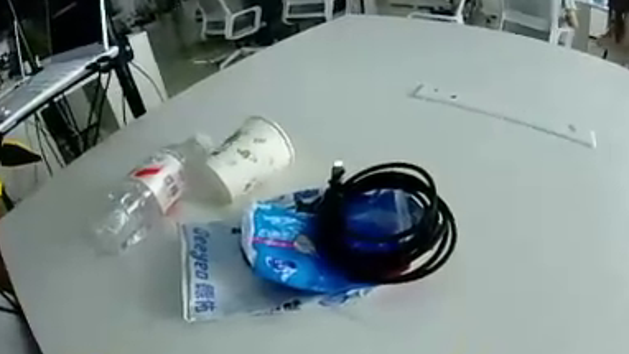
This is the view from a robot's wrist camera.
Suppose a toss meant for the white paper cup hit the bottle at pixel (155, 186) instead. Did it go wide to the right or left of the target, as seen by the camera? Left.
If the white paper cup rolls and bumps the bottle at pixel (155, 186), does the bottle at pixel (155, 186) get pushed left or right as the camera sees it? Left.
